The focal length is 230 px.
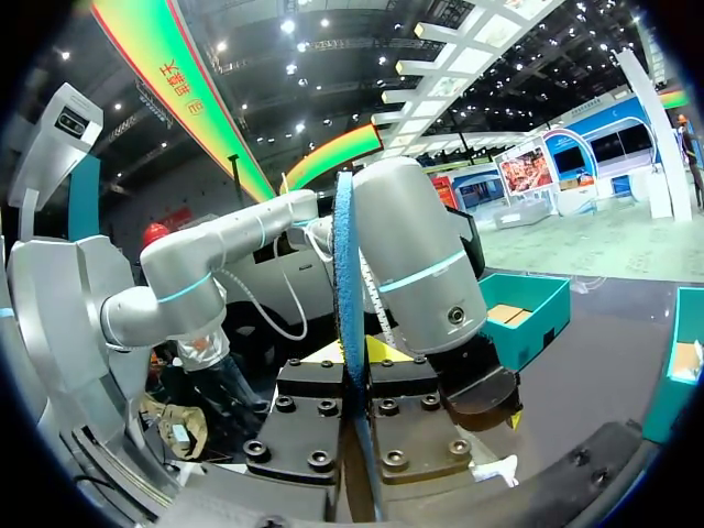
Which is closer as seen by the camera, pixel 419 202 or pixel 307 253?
pixel 419 202

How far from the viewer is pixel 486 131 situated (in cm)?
699.1

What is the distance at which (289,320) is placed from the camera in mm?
2568

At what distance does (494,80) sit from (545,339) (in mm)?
8865

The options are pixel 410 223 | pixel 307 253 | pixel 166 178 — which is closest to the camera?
pixel 410 223

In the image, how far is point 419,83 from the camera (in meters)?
5.533

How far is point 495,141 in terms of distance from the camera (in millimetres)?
6977

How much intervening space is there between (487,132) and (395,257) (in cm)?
950.0

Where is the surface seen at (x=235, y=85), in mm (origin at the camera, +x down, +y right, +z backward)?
(-4148, -2989, -4065)

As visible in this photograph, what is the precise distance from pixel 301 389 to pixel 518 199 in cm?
823.3

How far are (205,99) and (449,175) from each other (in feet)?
24.963

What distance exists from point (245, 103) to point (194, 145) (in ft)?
6.542

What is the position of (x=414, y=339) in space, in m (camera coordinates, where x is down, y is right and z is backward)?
(0.080, 0.053, -0.202)

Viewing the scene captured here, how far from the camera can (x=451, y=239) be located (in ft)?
0.647

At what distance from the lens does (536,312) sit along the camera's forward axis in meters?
0.431

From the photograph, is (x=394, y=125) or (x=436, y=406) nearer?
(x=436, y=406)

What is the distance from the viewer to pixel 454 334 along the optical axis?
0.598 feet

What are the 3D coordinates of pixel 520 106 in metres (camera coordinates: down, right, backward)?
(-5.996, 6.667, -6.310)

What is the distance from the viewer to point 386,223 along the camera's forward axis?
19.5cm

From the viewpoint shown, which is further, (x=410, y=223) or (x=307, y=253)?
(x=307, y=253)

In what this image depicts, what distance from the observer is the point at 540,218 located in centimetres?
516.9

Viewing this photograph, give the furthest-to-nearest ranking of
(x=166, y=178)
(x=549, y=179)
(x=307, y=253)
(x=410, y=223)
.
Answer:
(x=166, y=178) > (x=549, y=179) > (x=307, y=253) > (x=410, y=223)

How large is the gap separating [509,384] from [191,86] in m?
6.350
